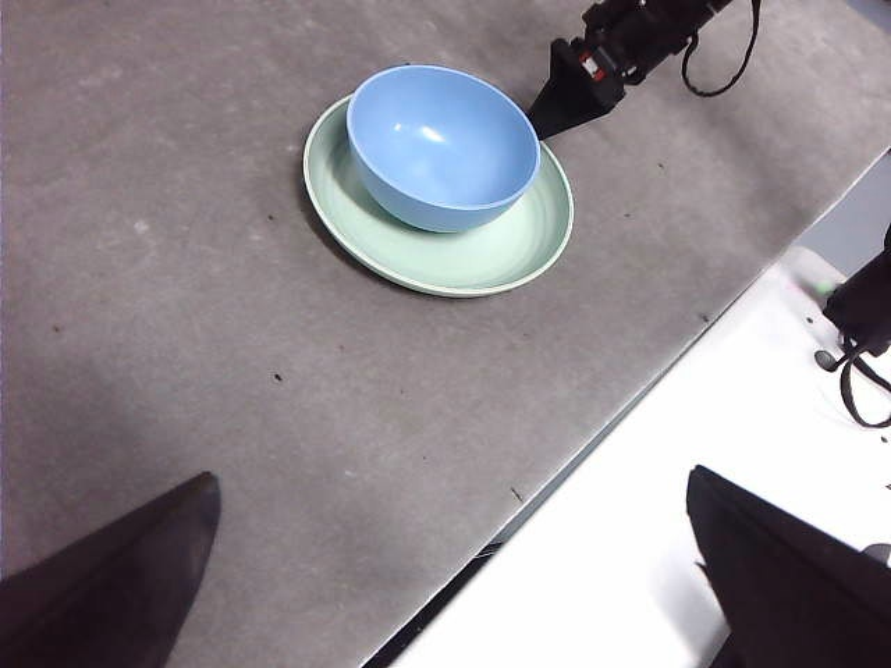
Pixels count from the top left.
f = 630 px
Query: How far past the fingertips, in the pointing direction, is the green plate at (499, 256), in meters? Round it. Tell me briefly.
Result: The green plate: 0.35 metres.
Query: If we only count the gripper's forward direction, how far is the blue bowl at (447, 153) from the fingertips, in meters? Round it. Tell me briefly.
Result: I'd say 0.41 metres.
Query: For alignment with the blue bowl, how should the TCP move sideways and vertically in the tool frame, in meters? Round it. Tell me briefly.
Result: Shift 0.01 metres left and 0.03 metres up.
Query: Relative to the gripper, how far over to the left or right is the green plate, in meters? Round it. Tell me briefly.
Result: Close to 0.03 metres right.
